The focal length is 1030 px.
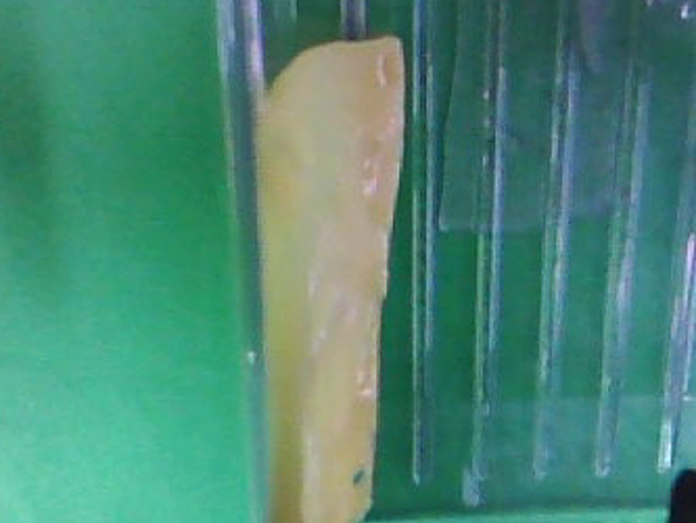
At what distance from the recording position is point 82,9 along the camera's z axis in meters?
0.154

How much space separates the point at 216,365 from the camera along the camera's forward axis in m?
0.177

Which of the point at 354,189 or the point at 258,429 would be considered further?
the point at 258,429

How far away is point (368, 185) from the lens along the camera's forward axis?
0.161m

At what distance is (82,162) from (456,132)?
6.0cm

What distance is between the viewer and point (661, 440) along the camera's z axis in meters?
0.189

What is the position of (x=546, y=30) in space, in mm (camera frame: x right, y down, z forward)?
(30, -35, 161)

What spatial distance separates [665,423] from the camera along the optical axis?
0.188m

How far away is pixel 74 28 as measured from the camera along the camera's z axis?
15.5 centimetres

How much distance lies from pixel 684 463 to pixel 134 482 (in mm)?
100

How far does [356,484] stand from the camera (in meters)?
0.183

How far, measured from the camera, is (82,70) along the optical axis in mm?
157

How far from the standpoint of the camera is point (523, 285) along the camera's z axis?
176 mm

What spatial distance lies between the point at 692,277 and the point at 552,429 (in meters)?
0.036

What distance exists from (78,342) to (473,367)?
6.8 centimetres

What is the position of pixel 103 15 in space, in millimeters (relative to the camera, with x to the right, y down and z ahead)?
(-37, -37, 155)

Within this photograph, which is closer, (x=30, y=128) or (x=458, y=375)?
(x=30, y=128)

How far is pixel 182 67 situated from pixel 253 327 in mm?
45

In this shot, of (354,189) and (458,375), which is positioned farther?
(458,375)

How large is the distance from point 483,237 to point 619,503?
0.060 metres

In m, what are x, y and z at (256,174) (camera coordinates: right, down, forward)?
(-0.015, -0.014, 0.166)
